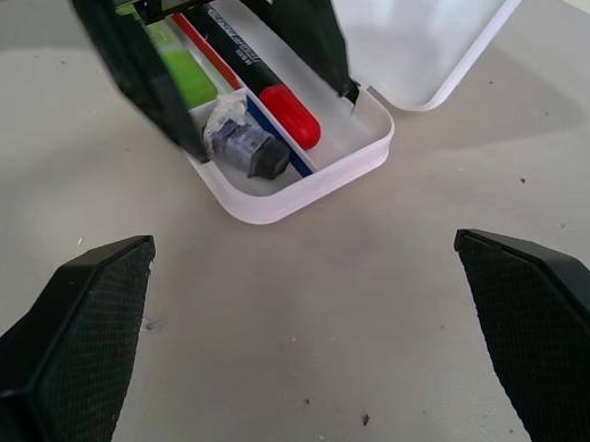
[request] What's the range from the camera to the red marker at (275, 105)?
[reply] About 21.3 cm
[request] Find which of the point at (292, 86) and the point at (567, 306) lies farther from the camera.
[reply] The point at (292, 86)
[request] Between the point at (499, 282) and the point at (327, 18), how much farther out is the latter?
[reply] About 8.0 cm
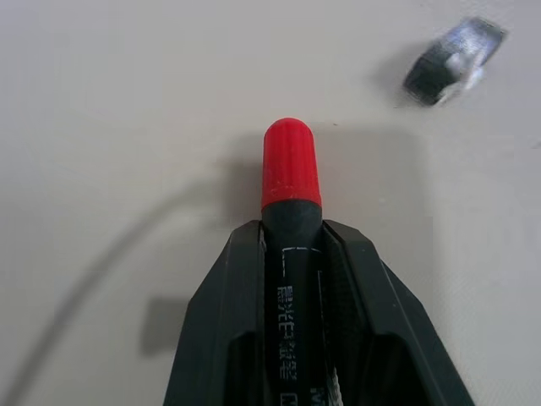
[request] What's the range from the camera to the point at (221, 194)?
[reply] About 11.5 cm
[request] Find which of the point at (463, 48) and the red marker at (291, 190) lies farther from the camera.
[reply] The point at (463, 48)
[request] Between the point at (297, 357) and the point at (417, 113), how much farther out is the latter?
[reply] About 5.0 cm
